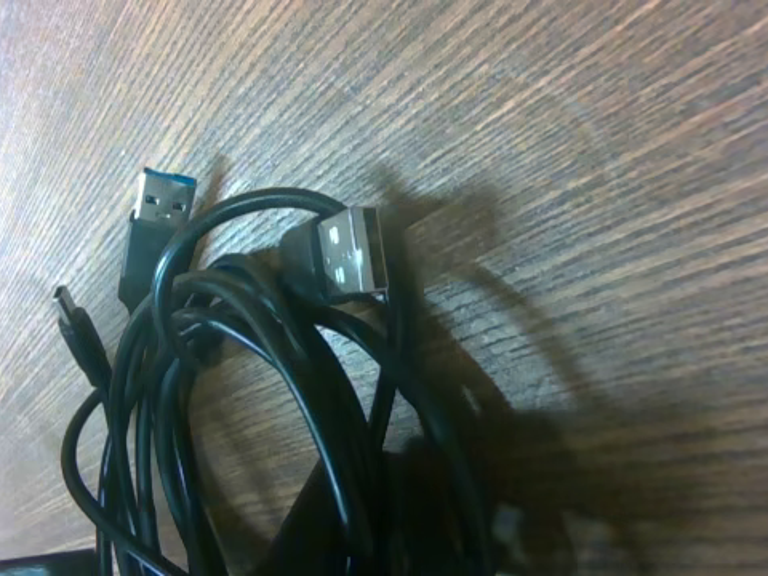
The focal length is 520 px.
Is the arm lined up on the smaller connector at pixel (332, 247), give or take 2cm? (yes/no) No
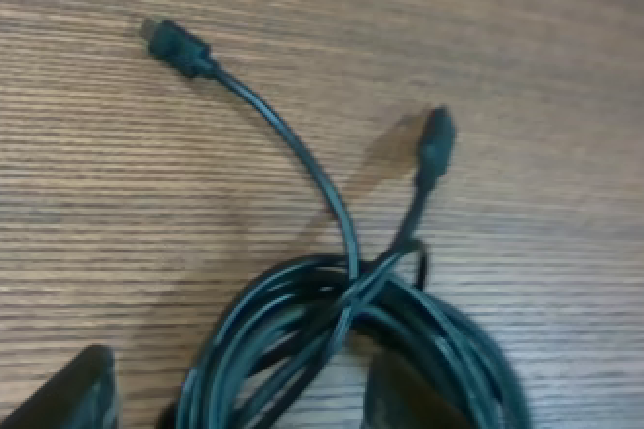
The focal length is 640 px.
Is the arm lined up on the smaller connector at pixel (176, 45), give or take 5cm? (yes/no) Yes
